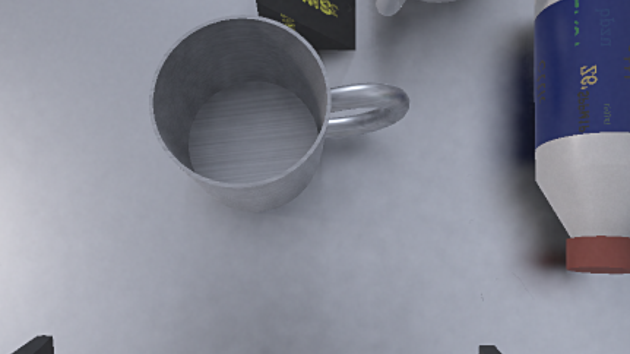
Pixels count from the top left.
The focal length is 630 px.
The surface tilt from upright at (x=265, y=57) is 2°.
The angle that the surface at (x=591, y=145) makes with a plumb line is 58°.
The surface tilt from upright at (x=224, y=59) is 2°.
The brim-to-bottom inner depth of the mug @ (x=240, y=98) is 6.2 cm.
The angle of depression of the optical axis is 77°.
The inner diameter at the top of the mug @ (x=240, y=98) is 6.7 cm.
